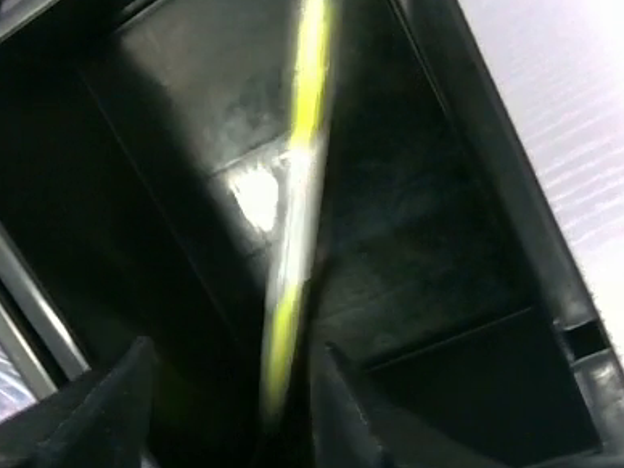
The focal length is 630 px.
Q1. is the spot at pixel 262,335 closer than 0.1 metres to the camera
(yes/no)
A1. No.

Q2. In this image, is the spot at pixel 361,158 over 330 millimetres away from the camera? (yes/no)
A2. No.

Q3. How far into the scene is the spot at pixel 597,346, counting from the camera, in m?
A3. Maybe 0.131 metres.

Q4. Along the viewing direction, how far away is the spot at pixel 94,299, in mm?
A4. 165 millimetres.

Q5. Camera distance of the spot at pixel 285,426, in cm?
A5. About 21.6 centimetres from the camera.

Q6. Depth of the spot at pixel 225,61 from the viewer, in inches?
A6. Somewhere near 7.9 inches.

